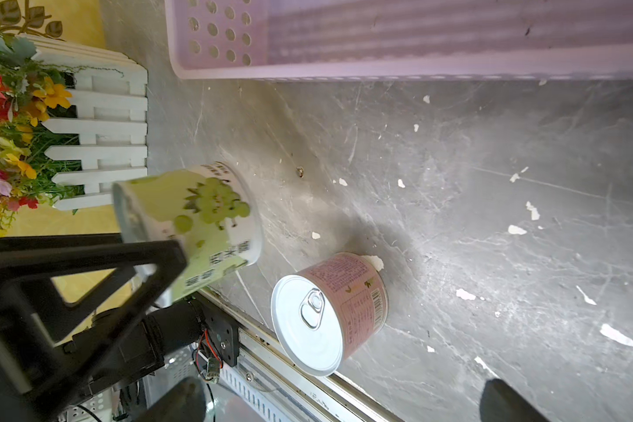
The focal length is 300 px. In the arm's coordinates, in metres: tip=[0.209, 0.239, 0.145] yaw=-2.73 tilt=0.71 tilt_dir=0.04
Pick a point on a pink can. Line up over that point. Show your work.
Pink can: pixel (329, 301)
Going straight down, the gripper lands at: (466, 266)
Error right in the picture ≈ -0.071 m
Error up in the picture ≈ -0.025 m
Picture right, in the arm's axes = (cos(yaw), sin(yaw)) = (cos(-2.73), sin(-2.73)) = (-0.916, -0.400)
Picture up, in the arm's axes = (-sin(yaw), cos(yaw)) = (0.400, -0.916)
Move = error right * picture right + error up * picture up = -0.071 * (-0.916, -0.400) + (-0.025) * (0.400, -0.916) = (0.055, 0.051) m
New position = tip + move = (0.209, 0.239) + (0.055, 0.051) = (0.264, 0.290) m
Distance to move = sqrt(0.055^2 + 0.051^2) = 0.075 m
Lined up before the move (within 0.02 m)? 0.075 >= 0.02, so no
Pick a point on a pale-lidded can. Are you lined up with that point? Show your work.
Pale-lidded can: pixel (192, 206)
Going straight down, the gripper lands at: (466, 266)
Error right in the picture ≈ -0.119 m
Error up in the picture ≈ 0.041 m
Picture right, in the arm's axes = (cos(yaw), sin(yaw)) = (cos(-2.73), sin(-2.73)) = (-0.916, -0.400)
Picture up, in the arm's axes = (-sin(yaw), cos(yaw)) = (0.400, -0.916)
Move = error right * picture right + error up * picture up = -0.119 * (-0.916, -0.400) + 0.041 * (0.400, -0.916) = (0.125, 0.010) m
New position = tip + move = (0.209, 0.239) + (0.125, 0.010) = (0.334, 0.249) m
Distance to move = sqrt(0.125^2 + 0.010^2) = 0.125 m
Lined up (within 0.02 m)? 0.125 >= 0.02, so no
